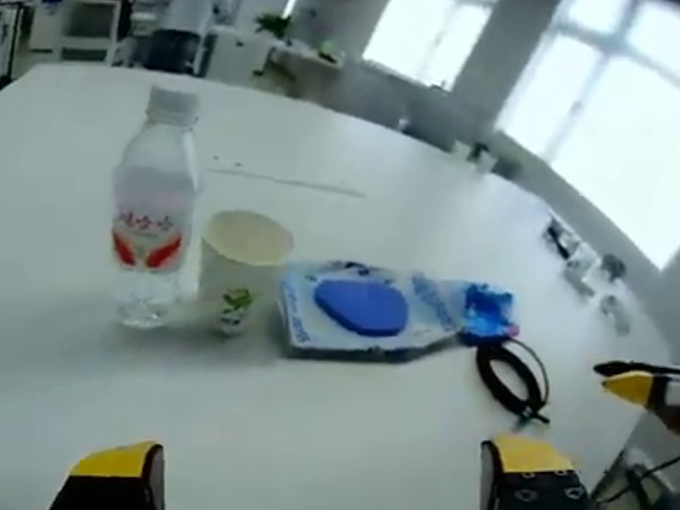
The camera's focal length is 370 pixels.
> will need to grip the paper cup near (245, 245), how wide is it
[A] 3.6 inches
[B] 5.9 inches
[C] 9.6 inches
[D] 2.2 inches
D
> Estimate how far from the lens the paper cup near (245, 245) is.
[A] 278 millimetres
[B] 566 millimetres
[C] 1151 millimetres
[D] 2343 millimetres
A
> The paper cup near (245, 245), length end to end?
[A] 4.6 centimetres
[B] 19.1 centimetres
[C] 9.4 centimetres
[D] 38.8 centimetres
C
